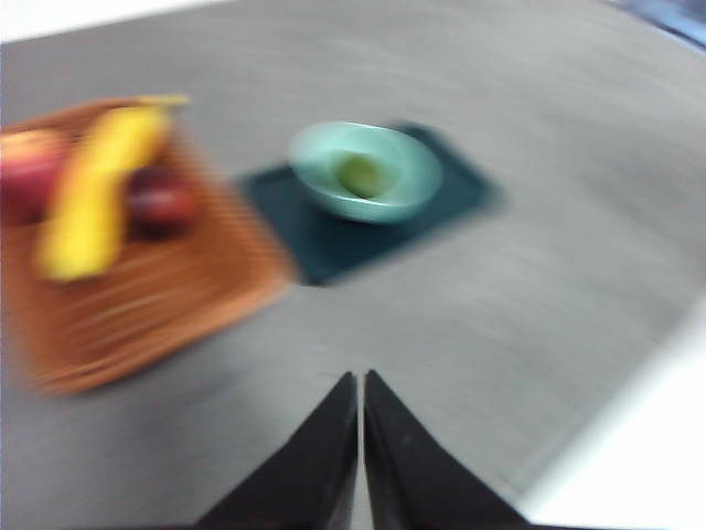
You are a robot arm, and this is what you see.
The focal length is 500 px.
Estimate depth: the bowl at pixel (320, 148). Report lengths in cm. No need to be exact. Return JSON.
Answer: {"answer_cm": 54}
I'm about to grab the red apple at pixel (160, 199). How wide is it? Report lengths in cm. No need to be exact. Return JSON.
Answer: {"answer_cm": 6}
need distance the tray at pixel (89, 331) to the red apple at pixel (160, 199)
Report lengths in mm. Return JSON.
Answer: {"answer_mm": 124}
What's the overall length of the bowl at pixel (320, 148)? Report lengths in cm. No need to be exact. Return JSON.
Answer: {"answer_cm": 18}
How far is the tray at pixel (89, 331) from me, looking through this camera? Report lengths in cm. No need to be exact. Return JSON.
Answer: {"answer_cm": 41}
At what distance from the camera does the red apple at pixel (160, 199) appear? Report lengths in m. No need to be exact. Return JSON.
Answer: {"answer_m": 0.44}
